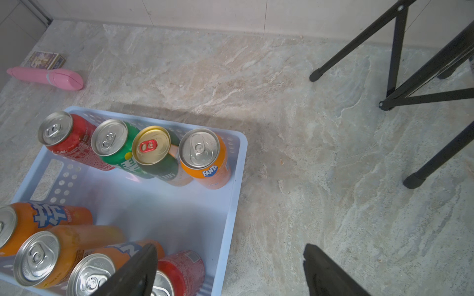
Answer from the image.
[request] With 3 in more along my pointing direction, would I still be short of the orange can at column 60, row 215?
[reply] Yes.
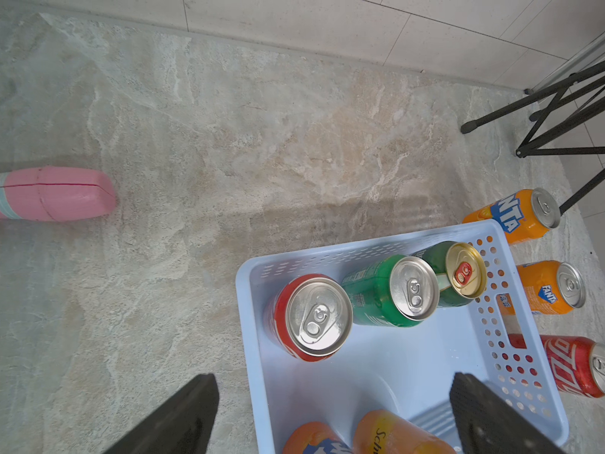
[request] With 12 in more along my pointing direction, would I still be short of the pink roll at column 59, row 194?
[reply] No.
